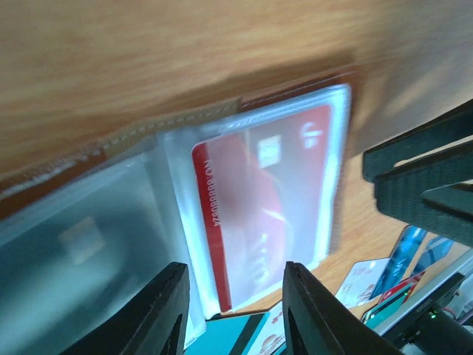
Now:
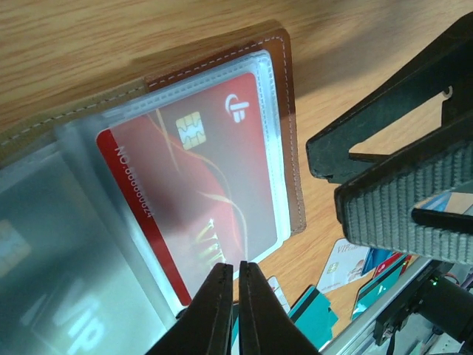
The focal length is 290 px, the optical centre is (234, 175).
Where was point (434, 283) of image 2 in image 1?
[433, 316]
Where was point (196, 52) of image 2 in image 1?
[279, 77]
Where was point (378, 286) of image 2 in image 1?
[381, 312]
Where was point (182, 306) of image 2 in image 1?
[220, 312]
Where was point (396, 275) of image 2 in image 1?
[398, 303]
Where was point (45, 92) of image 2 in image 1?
[153, 101]
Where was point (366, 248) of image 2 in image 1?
[378, 274]
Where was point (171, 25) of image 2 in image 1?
[265, 52]
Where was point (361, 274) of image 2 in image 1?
[369, 298]
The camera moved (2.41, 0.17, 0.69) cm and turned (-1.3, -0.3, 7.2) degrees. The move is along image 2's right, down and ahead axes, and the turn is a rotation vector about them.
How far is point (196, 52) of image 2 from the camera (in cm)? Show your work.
In image 1: (279, 77)
Lens distortion: small
Corrected for the turn = (279, 77) rotated by (1.3, 0.3, -7.2) degrees = (268, 65)
Parallax in x = 268 − 196 = 72 px
Pixels from centre = 268 − 234 = 34 px
Depth = (focal length × move right − pixels from centre × move ahead) / parallax = (290 × 2.41 − 34 × 0.69) / 72 = (698.9 − 23.46) / 72 = 675.44 / 72 = 9.4 cm
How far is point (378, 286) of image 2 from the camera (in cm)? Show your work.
In image 1: (381, 312)
Lens distortion: small
Corrected for the turn = (381, 312) rotated by (1.3, 0.3, -7.2) degrees = (397, 285)
Parallax in x = 397 − 378 = 19 px
Pixels from centre = 397 − 234 = 163 px
Depth = (focal length × move right − pixels from centre × move ahead) / parallax = (290 × 2.41 − 163 × 0.69) / 19 = (698.9 − 112.47) / 19 = 586.43 / 19 = 30.9 cm
